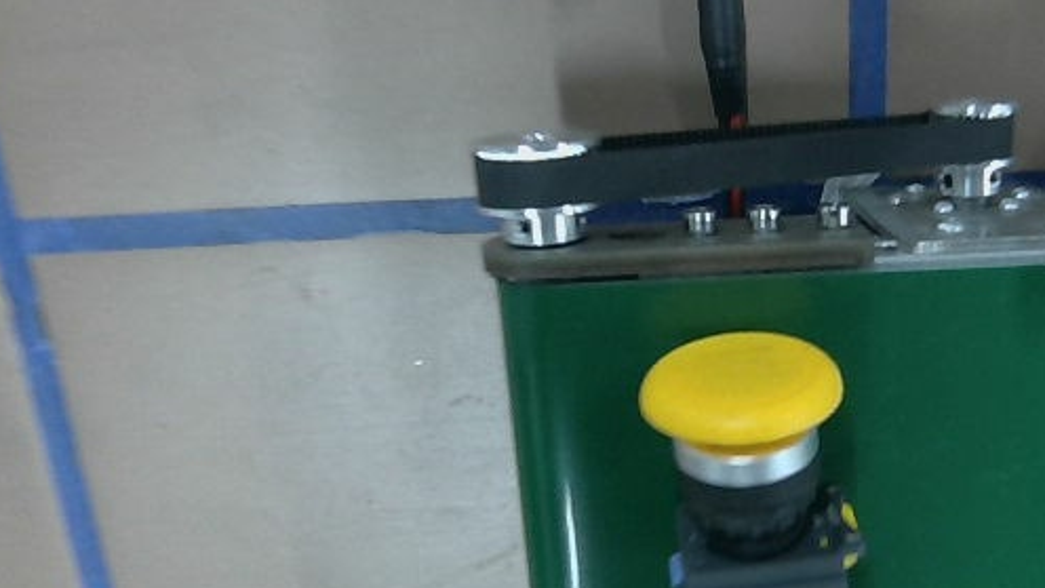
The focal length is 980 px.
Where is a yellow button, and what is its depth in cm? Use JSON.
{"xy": [742, 393], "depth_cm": 19.3}
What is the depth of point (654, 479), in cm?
21.7
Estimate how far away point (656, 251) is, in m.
0.200
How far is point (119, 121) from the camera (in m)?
0.261
